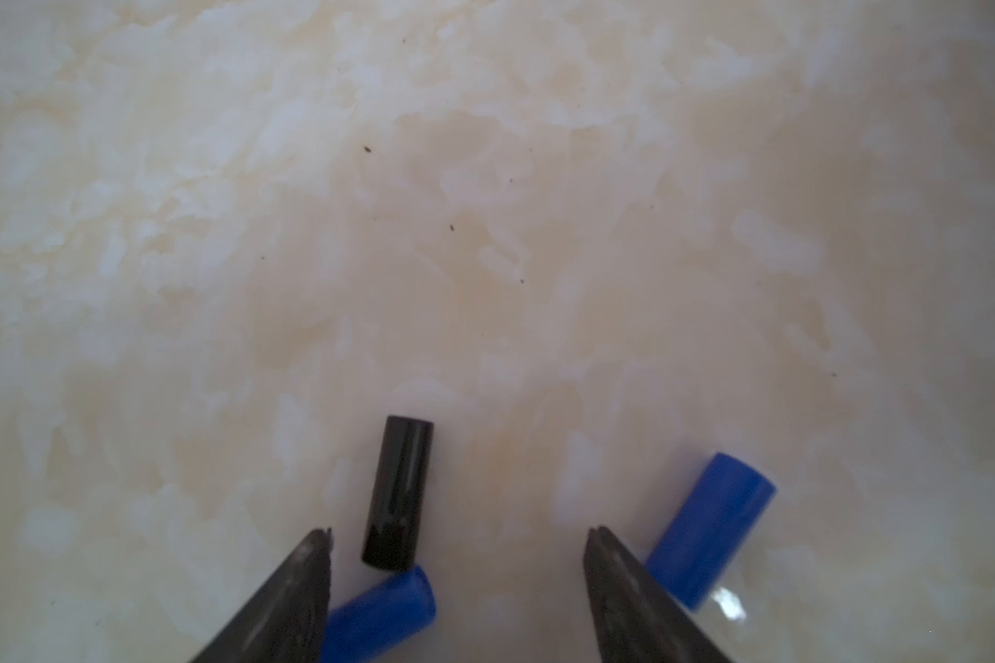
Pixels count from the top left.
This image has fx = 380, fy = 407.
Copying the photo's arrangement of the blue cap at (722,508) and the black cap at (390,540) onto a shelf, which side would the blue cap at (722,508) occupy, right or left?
right
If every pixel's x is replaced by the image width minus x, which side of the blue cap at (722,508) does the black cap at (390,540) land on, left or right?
right
